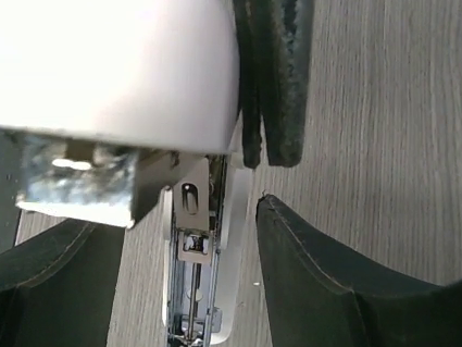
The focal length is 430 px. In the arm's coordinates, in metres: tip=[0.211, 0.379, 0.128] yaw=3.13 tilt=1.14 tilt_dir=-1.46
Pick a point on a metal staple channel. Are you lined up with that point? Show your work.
Metal staple channel: at (194, 282)
Spot straight below the gripper: (189, 201)
Offset right in the image ≈ 0.001 m
Offset up in the image ≈ -0.027 m
Image right, in the arm's axes = (cos(yaw), sin(yaw)) = (cos(3.13), sin(3.13)) = (-1.000, 0.012)
Image up, in the arm's axes = (-sin(yaw), cos(yaw)) = (-0.012, -1.000)
Move = offset right × image right + offset up × image up = 0.001 × (-1.000, 0.012) + (-0.027) × (-0.012, -1.000) = (-0.001, 0.027) m
Goal = tip + move = (0.211, 0.379) + (-0.001, 0.027) = (0.210, 0.406) m
Distance to move = √((-0.001)² + 0.027²) = 0.027 m
Lined up (within 0.02 m)? 0.027 ≥ 0.02, so no
